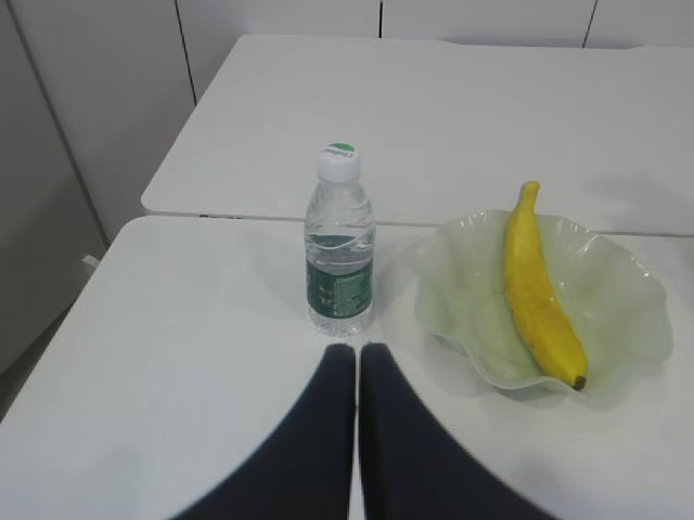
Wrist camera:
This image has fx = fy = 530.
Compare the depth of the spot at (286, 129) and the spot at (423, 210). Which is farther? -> the spot at (286, 129)
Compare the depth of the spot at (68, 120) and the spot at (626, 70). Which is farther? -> the spot at (68, 120)
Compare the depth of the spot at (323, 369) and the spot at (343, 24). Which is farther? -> the spot at (343, 24)
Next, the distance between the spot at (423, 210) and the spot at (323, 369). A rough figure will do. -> 21 inches
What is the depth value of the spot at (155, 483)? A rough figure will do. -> 15 inches
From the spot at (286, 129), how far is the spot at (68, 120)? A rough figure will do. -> 28 inches
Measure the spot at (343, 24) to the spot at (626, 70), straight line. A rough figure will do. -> 21 inches
